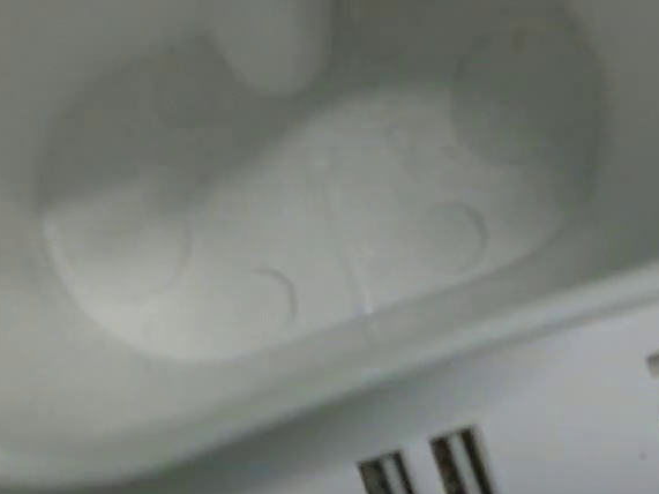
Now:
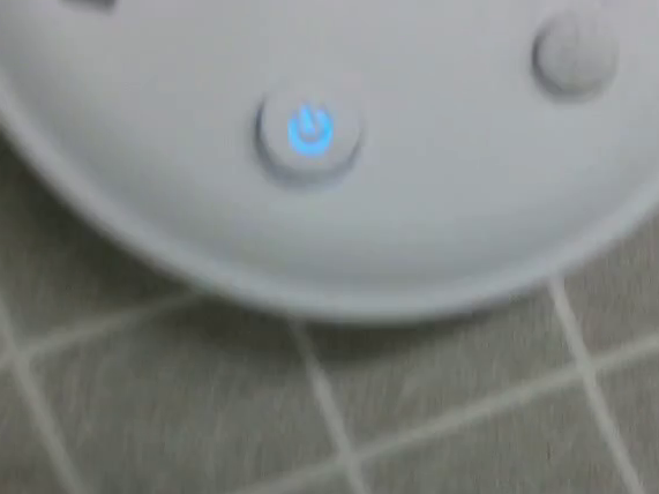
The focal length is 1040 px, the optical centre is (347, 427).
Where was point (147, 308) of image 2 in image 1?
out of view
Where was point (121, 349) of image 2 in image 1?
out of view
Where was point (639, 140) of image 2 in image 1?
out of view
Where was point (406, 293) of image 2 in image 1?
out of view
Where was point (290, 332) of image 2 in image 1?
out of view
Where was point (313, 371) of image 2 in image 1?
out of view
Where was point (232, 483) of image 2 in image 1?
out of view
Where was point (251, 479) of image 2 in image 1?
out of view
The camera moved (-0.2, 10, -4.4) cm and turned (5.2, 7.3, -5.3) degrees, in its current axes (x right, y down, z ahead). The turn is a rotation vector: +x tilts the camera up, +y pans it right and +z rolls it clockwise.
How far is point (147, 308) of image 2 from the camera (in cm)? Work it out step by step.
Same point in image 1: out of view, so can't triangulate
Estimated depth: about 18.8 cm
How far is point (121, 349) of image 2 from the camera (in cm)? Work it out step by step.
Same point in image 1: out of view, so can't triangulate
Estimated depth: about 18.8 cm
